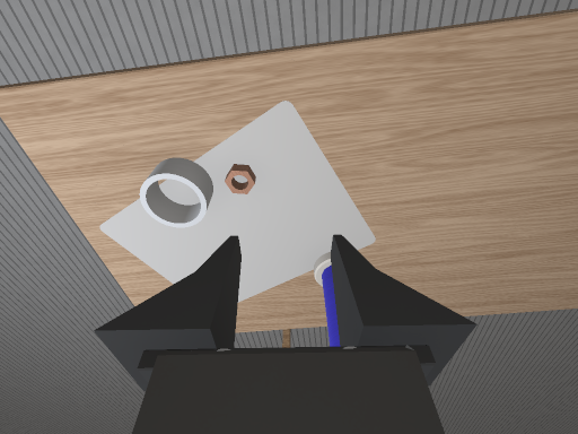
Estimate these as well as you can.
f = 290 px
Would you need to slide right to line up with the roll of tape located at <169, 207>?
No.
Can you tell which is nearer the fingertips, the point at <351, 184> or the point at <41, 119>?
The point at <351, 184>.
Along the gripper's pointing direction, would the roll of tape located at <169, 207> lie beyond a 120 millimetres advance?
Yes.
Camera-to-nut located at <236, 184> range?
440 millimetres.
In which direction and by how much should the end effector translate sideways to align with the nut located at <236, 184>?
73 millimetres left.
